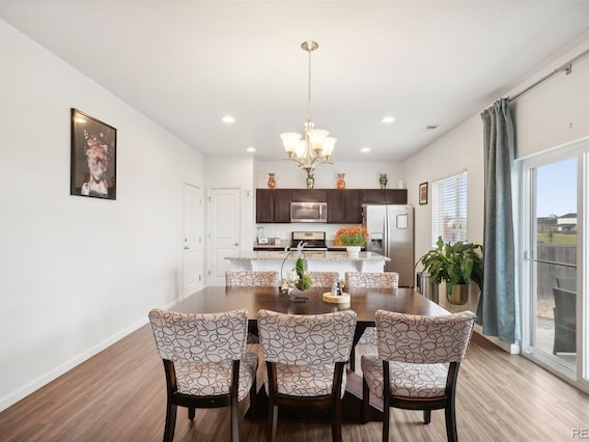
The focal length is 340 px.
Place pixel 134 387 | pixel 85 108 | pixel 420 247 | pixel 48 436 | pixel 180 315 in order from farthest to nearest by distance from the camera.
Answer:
1. pixel 420 247
2. pixel 85 108
3. pixel 134 387
4. pixel 48 436
5. pixel 180 315

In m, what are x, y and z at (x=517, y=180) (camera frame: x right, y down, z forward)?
(2.22, -0.41, 3.26)

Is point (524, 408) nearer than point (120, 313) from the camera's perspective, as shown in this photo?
Yes

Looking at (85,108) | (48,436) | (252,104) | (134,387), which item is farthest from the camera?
(252,104)

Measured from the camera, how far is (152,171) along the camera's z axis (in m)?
4.51

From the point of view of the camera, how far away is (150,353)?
341 centimetres

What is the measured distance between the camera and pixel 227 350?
1692 millimetres

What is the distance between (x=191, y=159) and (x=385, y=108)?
3508mm

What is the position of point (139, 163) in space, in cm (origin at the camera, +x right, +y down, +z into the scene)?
(-187, -70, 417)

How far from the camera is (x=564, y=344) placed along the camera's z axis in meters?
2.83

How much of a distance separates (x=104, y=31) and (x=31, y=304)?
207 centimetres

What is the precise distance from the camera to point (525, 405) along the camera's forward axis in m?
2.33

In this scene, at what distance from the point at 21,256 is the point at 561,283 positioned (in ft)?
14.2

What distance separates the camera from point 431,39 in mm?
2397

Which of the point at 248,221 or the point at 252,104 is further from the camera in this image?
the point at 248,221

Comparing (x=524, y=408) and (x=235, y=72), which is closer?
(x=524, y=408)

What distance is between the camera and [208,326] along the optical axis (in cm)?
164

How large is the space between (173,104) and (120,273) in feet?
6.46

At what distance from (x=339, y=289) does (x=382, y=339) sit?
2.29 feet

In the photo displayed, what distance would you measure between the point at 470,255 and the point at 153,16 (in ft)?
12.0

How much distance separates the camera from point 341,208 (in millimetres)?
6859

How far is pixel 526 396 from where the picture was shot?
96.1 inches

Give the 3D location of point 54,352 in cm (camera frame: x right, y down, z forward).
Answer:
(-197, 108, 285)
